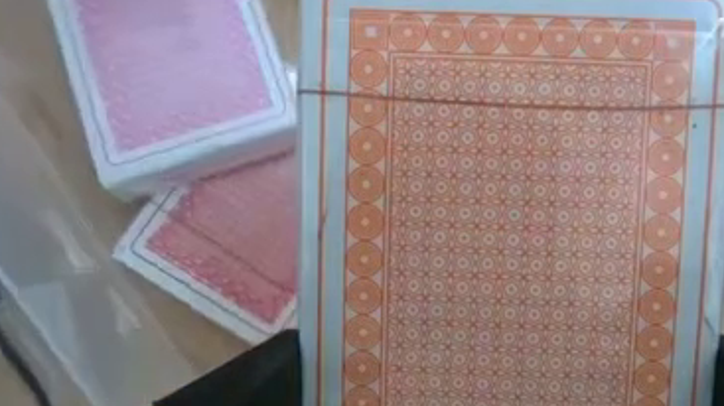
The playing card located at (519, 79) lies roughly 46 mm from the fingertips.
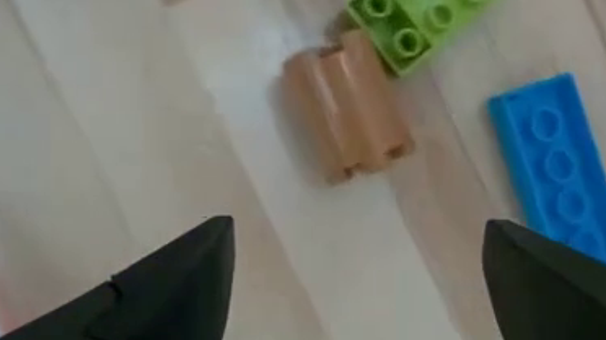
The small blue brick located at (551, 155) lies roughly 121 mm from the fingertips.
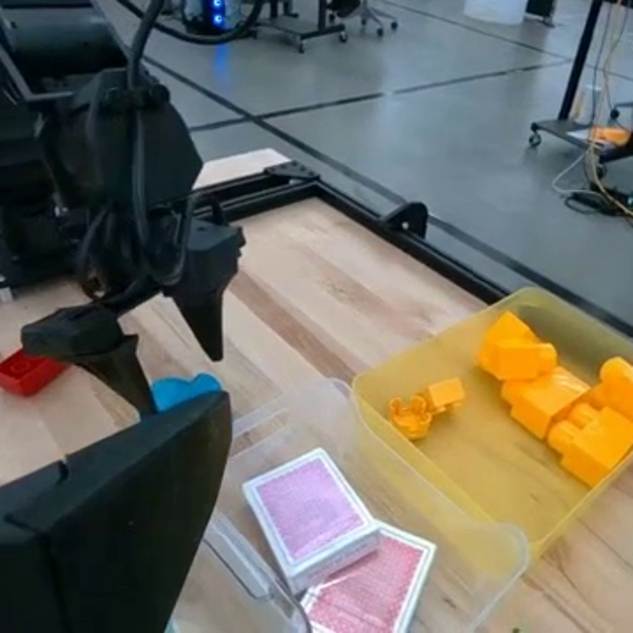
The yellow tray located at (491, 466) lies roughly 400 mm from the fingertips.
